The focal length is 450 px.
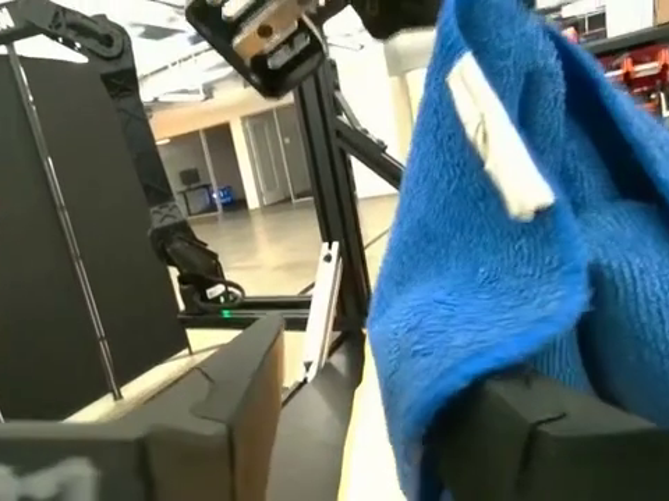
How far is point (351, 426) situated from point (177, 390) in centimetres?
28.2

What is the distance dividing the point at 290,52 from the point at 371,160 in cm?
25.2

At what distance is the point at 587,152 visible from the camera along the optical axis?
0.108 metres

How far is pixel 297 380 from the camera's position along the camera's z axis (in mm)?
417

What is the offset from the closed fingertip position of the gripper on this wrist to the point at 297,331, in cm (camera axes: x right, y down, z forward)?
(-4.8, 7.9, 43.5)

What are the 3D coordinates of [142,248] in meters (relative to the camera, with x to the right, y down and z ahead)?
(-1.046, -0.012, 2.386)

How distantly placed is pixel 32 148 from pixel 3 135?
0.121 m

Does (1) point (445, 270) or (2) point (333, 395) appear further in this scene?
(2) point (333, 395)

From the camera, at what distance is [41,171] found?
194.1 centimetres

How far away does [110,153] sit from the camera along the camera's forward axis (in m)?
2.232

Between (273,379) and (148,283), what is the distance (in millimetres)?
2532

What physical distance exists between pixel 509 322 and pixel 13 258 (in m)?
2.276

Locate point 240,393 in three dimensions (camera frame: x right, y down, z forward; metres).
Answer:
(-0.014, 0.021, 0.064)

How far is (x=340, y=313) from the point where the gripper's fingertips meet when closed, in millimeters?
386

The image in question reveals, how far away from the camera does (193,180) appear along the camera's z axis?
5137 millimetres

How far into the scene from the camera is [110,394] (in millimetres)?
2186

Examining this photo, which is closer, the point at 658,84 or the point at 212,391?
the point at 212,391

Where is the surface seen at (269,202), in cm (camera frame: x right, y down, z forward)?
(-76.7, -56.1, 524.5)

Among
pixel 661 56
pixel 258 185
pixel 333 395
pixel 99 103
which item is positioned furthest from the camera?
pixel 258 185

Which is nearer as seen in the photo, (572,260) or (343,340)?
(572,260)

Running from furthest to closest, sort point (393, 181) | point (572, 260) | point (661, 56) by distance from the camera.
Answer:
point (661, 56)
point (393, 181)
point (572, 260)

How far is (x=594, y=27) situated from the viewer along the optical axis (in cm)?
160.8

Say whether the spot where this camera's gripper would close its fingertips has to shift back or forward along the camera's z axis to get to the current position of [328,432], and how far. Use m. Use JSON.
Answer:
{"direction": "forward", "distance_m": 0.219}

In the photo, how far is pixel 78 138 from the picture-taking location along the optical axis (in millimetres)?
2095

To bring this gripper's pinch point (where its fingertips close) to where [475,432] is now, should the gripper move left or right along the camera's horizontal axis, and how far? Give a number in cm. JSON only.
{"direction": "right", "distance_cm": 2.0}

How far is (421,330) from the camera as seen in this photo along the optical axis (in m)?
0.088

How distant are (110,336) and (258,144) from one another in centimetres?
337.8
